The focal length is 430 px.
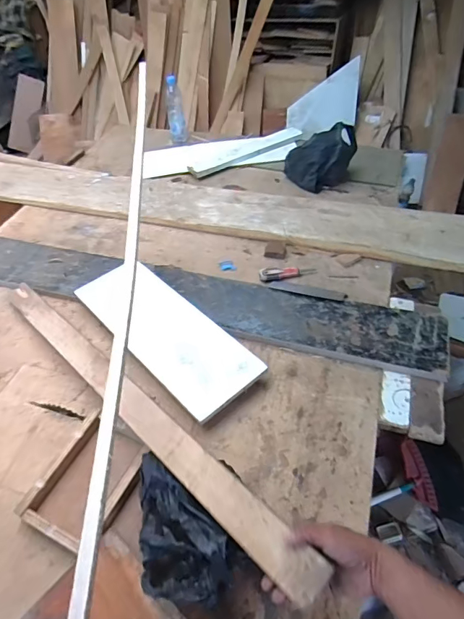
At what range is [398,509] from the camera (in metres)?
1.384

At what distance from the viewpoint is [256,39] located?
2526 millimetres

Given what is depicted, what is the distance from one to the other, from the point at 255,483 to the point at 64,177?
3.987 ft

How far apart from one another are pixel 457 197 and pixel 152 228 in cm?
198.0

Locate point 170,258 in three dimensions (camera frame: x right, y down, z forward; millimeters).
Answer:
(-173, -143, 1202)

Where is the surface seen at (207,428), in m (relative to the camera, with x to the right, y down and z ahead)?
(-0.047, 0.233, 0.840)

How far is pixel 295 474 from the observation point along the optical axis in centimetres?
77.4

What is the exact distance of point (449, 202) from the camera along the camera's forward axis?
2471mm

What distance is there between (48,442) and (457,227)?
3.763ft

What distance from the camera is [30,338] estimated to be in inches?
40.39

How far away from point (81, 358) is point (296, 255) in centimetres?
65.2

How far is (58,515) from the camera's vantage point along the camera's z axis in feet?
2.464

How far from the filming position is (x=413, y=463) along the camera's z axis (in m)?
1.461

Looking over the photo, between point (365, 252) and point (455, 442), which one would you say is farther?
point (455, 442)

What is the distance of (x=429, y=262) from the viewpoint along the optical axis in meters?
1.114

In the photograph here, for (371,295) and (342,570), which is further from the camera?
(371,295)

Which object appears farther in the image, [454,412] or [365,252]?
[454,412]

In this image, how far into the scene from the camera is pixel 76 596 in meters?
0.482

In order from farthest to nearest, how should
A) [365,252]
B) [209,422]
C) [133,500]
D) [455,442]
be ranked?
[455,442] > [365,252] > [209,422] > [133,500]

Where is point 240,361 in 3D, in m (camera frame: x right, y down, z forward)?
(0.017, 0.108, 0.887)

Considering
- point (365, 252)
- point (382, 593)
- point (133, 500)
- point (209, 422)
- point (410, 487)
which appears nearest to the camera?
point (382, 593)

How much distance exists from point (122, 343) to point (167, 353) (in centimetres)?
22.4

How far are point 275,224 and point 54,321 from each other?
0.652 m
